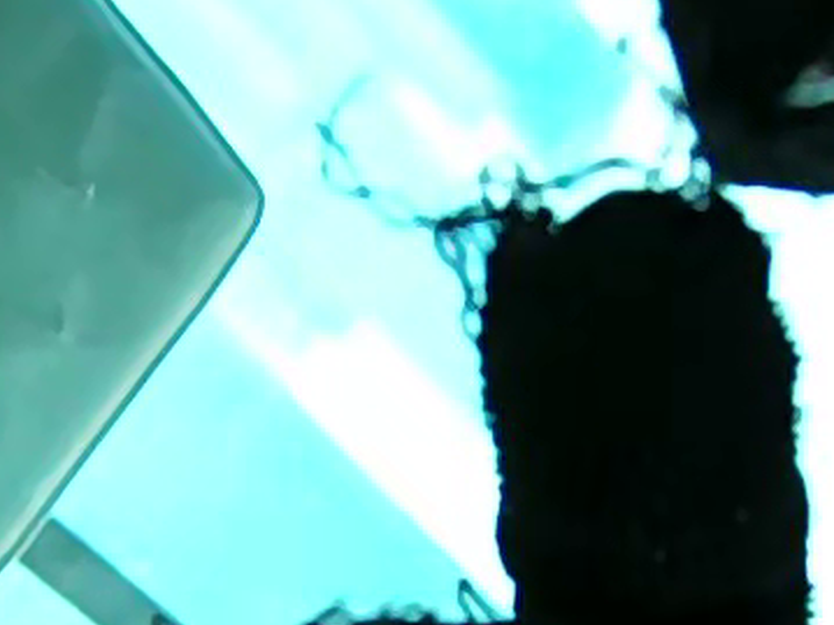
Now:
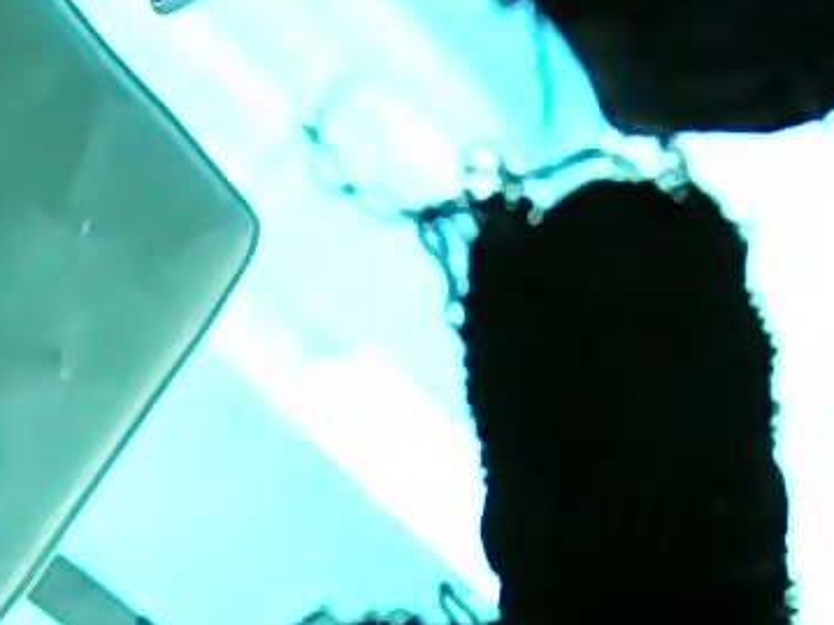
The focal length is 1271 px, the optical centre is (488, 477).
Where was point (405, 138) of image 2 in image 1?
[419, 132]
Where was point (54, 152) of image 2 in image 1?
[62, 115]
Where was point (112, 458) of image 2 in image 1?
[109, 424]
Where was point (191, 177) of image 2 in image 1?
[198, 146]
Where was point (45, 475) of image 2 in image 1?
[42, 436]
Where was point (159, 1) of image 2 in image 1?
out of view
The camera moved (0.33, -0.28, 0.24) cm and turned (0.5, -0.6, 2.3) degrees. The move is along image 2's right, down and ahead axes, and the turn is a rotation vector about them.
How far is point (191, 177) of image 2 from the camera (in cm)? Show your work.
In image 1: (198, 146)
Lens distortion: small
Without the rotation = (198, 146) rotated by (-0.5, 0.6, -2.3) degrees = (200, 170)
Parallax in x = 200 - 191 = 9 px, too small to triangulate
Depth: about 51.9 cm
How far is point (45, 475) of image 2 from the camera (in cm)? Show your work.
In image 1: (42, 436)
Lens distortion: small
Without the rotation = (42, 436) rotated by (-0.5, 0.6, -2.3) degrees = (56, 465)
Parallax in x = 56 - 45 = 11 px
Pixels from centre = 56 - 488 = -432 px
Depth = (focal length * move right - pixels from centre * move ahead) / parallax = (1271 * 0.33 - (-432) * 0.24) / 11 = (419.43 - (-103.68)) / 11 = 523.11 / 11 = 47.6 cm
